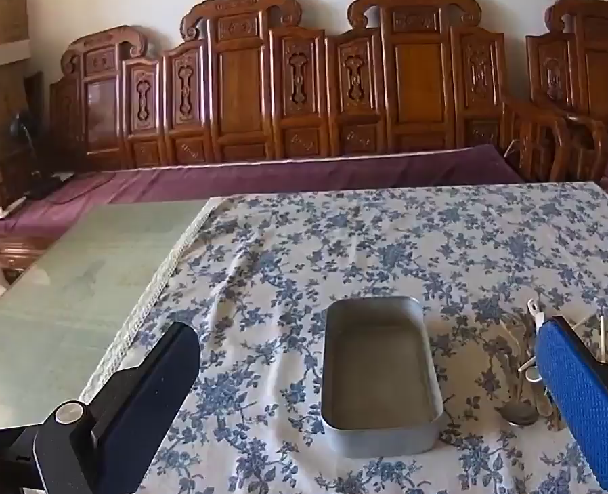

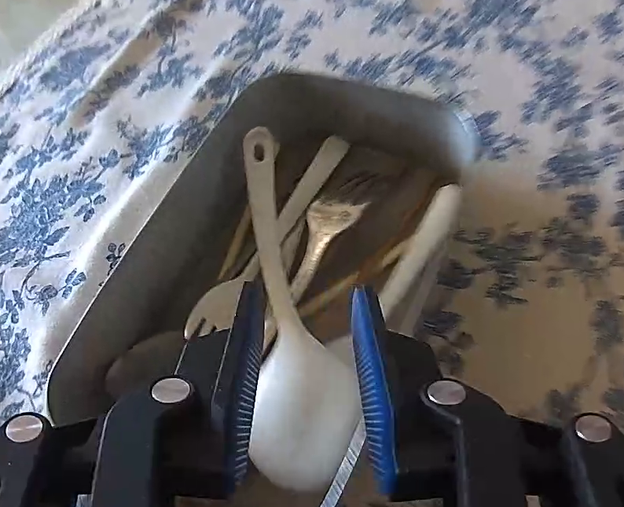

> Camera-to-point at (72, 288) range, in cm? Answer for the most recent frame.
25.6 centimetres
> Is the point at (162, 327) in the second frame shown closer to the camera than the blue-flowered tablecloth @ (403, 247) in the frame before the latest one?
Yes
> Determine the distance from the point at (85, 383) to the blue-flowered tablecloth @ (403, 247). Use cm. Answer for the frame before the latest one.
57.9 centimetres
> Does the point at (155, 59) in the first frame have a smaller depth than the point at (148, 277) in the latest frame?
No
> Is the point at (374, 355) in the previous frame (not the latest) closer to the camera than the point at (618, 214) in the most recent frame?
No
